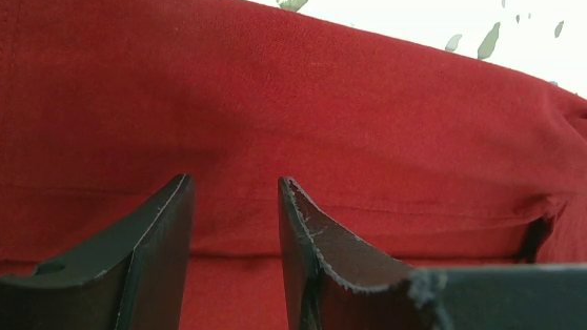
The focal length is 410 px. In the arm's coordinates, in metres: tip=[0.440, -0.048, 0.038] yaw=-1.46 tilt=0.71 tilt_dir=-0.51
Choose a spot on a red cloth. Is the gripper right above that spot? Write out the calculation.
Red cloth: pixel (78, 81)
Going straight down, the gripper lands at: (215, 164)
Offset right in the picture ≈ -0.047 m
Offset up in the picture ≈ 0.037 m
Picture right, in the arm's axes = (cos(yaw), sin(yaw)) = (cos(-1.46), sin(-1.46)) = (0.111, -0.994)
Picture up, in the arm's axes = (-sin(yaw), cos(yaw)) = (0.994, 0.111)
Move = offset right × picture right + offset up × picture up = -0.047 × (0.111, -0.994) + 0.037 × (0.994, 0.111) = (0.032, 0.051) m
New position = tip + move = (0.440, -0.048) + (0.032, 0.051) = (0.472, 0.003) m
Length of the move = √(0.032² + 0.051²) = 0.060 m
Lined up (within 0.02 m)? 0.060 ≥ 0.02, so no
